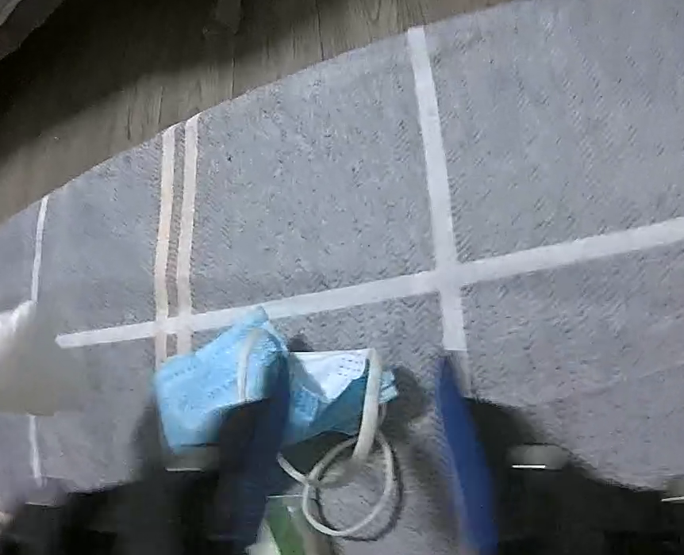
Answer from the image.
I need to know which of the spot at (51, 254) and the spot at (174, 328) is farther from the camera.
Answer:
the spot at (51, 254)
I need to know which of the spot at (512, 494) and the spot at (608, 438) is farther from the camera.
Answer:
the spot at (608, 438)
I need to know which of the spot at (572, 137) and the spot at (634, 434) is farther from the camera.
Answer:
the spot at (572, 137)
